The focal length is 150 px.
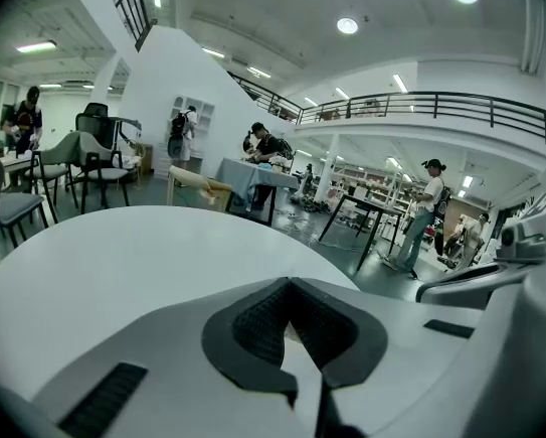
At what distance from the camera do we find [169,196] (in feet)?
2.563

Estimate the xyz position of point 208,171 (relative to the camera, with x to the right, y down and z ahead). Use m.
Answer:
(-1.802, -1.277, 3.976)

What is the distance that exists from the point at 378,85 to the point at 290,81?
4.994m

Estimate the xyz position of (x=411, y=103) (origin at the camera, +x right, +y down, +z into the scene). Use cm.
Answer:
(379.1, -312.8, 248.5)

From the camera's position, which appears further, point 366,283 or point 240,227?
point 366,283

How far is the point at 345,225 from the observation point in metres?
3.644

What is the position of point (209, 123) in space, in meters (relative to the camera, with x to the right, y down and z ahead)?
(-1.682, -2.408, 3.366)

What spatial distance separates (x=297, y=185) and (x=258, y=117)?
3.533 meters

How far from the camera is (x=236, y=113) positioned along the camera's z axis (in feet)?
12.048

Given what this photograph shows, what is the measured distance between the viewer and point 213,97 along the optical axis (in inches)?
123.41

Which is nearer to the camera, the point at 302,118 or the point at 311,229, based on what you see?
the point at 311,229

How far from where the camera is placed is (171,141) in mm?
2445

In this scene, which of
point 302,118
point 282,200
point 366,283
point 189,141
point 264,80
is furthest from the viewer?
point 264,80

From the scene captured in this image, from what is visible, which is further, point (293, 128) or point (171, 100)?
point (293, 128)

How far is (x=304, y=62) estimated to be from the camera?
16.795ft

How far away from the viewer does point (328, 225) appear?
215.2cm

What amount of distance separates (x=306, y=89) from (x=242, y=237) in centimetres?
893.0

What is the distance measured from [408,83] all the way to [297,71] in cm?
564.0

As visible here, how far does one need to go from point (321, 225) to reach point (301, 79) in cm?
813.2

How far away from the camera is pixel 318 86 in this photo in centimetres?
590.7

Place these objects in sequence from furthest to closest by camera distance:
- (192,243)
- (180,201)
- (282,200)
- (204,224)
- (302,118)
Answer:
(302,118), (282,200), (180,201), (204,224), (192,243)

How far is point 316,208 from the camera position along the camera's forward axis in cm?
420.7

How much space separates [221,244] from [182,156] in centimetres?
313.7
